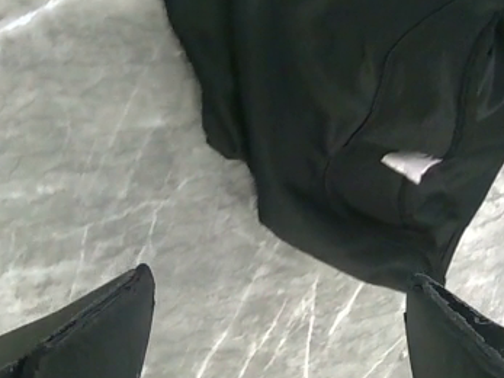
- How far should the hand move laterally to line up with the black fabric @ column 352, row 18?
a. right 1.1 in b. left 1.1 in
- a
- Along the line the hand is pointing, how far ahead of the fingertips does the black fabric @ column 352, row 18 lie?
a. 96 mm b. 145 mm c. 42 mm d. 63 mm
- b
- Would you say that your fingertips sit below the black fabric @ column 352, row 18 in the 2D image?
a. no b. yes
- b
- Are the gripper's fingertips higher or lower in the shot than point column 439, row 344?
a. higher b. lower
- a
